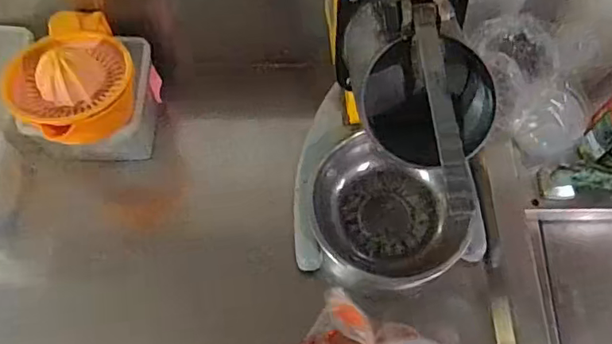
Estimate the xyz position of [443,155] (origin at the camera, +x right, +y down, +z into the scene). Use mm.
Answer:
(100, -12, 381)

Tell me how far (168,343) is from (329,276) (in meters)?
0.24

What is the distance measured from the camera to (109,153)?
708 mm

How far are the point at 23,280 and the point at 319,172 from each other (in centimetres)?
39.7

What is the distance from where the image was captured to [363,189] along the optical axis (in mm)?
704

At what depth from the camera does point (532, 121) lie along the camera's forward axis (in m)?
0.66

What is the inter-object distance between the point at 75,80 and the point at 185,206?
0.25 metres

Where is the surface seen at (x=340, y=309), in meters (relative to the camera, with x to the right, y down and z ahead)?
(0.032, 0.124, 0.477)

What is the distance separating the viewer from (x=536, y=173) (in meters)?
0.72

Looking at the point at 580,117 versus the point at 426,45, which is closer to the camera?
the point at 426,45

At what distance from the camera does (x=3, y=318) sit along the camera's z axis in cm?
68.2

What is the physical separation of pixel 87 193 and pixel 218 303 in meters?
0.23

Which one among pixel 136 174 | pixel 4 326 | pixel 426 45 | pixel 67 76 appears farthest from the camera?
pixel 136 174

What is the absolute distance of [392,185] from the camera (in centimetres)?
71.1

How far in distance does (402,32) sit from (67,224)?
523 millimetres

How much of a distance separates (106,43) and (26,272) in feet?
1.01

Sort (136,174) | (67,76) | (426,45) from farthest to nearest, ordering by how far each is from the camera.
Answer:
(136,174), (67,76), (426,45)

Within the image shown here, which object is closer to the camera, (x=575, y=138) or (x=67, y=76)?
(x=67, y=76)

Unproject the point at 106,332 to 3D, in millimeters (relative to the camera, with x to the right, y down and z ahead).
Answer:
(-263, 213, 724)

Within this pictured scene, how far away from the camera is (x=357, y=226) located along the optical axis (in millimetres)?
693

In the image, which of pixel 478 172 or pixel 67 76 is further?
pixel 478 172

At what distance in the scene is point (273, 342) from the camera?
763mm

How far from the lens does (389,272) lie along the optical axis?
598 millimetres
